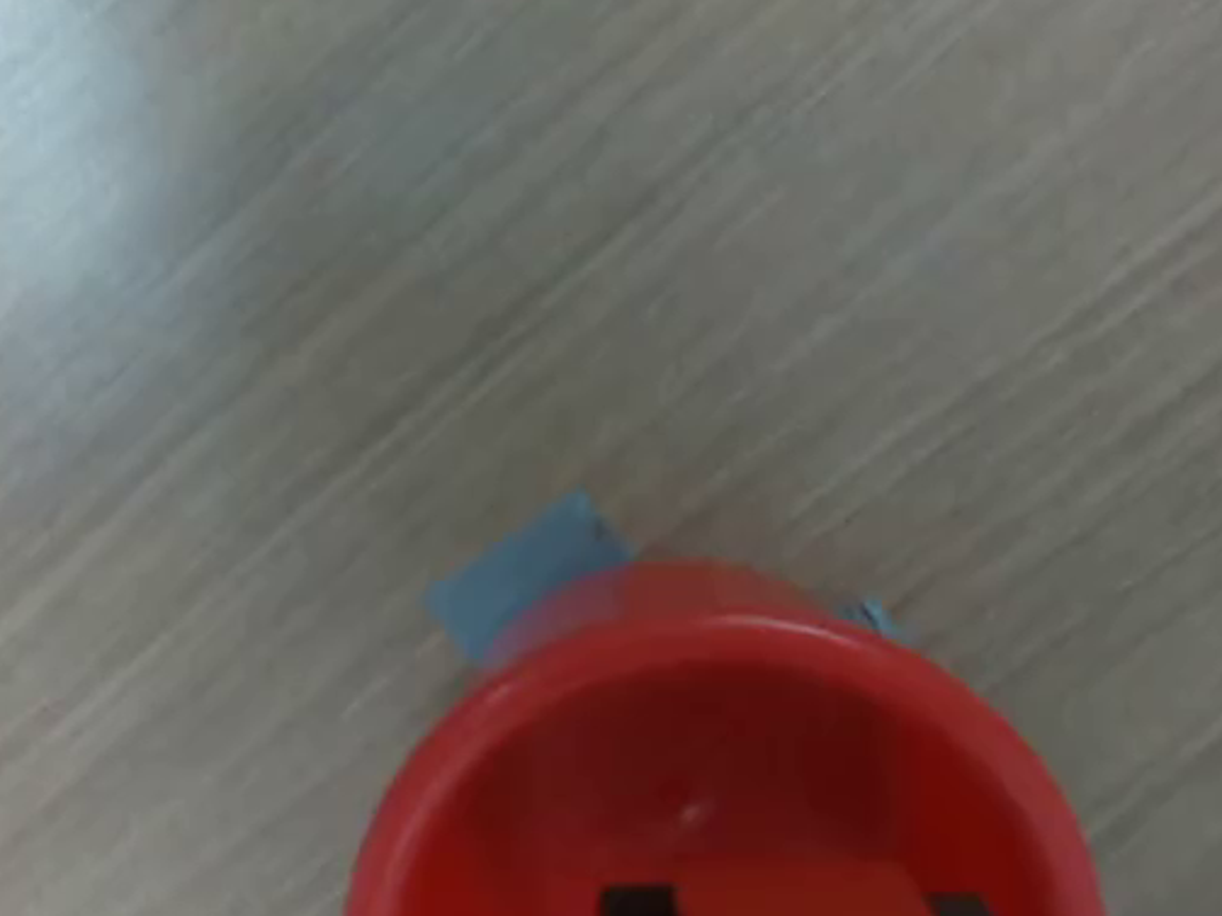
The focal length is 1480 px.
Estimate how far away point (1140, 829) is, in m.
0.259
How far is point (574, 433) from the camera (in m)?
0.252
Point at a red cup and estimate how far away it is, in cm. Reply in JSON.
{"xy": [683, 720], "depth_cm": 25.3}
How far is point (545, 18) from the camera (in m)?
0.242
